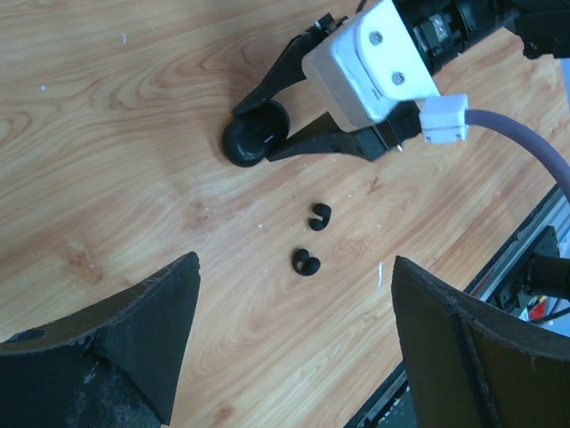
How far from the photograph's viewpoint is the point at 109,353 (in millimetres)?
76

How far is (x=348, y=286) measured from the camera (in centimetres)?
39.9

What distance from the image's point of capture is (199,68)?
0.31 m

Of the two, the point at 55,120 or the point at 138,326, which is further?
the point at 55,120

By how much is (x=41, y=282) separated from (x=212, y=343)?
0.13 meters

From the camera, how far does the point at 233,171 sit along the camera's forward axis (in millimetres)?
325

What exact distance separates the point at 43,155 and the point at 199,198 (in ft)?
0.35

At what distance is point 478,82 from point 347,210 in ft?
0.96

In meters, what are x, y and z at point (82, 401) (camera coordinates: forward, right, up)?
(0.067, -0.035, -0.033)

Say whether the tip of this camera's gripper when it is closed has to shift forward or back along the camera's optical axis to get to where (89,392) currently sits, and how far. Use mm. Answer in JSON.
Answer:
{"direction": "back", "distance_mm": 79}

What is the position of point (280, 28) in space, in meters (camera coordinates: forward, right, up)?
(0.345, -0.004, 0.165)

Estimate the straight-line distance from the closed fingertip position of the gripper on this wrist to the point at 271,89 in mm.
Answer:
165

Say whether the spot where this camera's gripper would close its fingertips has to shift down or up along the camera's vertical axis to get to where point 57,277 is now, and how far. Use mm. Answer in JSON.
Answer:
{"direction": "down", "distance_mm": 23}

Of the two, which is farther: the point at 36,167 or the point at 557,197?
the point at 557,197

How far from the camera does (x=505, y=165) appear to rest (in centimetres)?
56.3

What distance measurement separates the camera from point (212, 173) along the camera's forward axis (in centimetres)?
31.5

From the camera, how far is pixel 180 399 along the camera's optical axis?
1.005ft

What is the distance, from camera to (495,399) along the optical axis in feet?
0.23

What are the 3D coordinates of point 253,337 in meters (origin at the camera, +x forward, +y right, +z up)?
(0.340, -0.028, -0.109)

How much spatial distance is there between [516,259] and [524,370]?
611 millimetres

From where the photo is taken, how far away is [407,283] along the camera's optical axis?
12.5cm

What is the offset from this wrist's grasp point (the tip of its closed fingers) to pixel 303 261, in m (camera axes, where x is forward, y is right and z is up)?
(0.215, 0.014, -0.026)

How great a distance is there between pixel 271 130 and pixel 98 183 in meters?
0.14

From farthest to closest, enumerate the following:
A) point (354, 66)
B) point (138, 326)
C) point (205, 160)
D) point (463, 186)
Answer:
point (463, 186) > point (205, 160) > point (354, 66) > point (138, 326)

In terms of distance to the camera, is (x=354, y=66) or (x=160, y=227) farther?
(x=160, y=227)

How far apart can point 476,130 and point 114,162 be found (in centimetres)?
46.1

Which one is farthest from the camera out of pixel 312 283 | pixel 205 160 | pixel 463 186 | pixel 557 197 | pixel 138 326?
pixel 557 197
